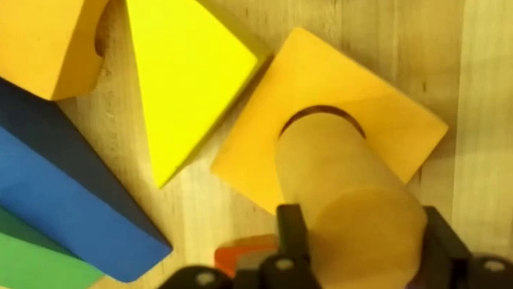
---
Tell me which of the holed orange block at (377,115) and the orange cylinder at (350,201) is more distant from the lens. holed orange block
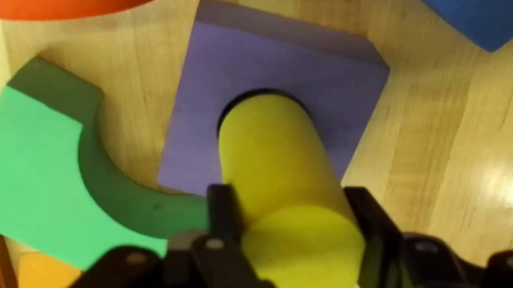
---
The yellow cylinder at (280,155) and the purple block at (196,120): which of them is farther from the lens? purple block
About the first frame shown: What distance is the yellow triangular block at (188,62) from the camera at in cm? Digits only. 21.3
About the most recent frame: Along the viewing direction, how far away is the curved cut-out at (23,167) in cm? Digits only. 21.7
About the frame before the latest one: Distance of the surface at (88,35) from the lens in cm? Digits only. 23.4
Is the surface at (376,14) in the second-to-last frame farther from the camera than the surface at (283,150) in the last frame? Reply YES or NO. YES
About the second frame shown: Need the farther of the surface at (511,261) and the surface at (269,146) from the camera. surface at (269,146)
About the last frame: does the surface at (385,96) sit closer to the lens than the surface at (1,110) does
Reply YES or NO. NO
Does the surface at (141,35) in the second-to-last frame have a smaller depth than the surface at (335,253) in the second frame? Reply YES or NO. NO
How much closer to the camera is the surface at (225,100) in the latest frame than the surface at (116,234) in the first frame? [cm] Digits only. 5.4
